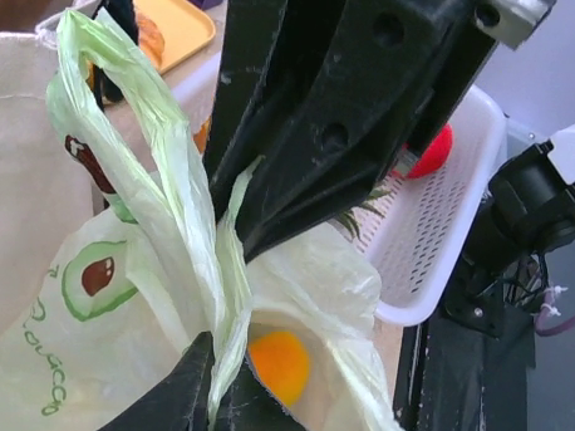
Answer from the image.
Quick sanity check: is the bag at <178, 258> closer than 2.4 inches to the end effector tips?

Yep.

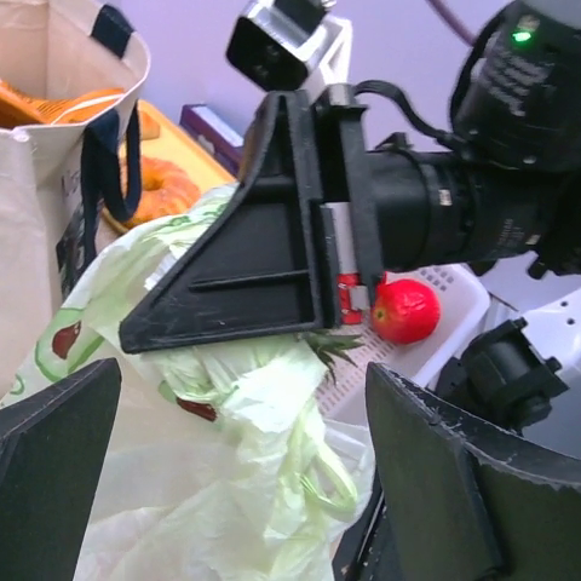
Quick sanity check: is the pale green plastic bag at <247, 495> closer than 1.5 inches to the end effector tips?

Nope.

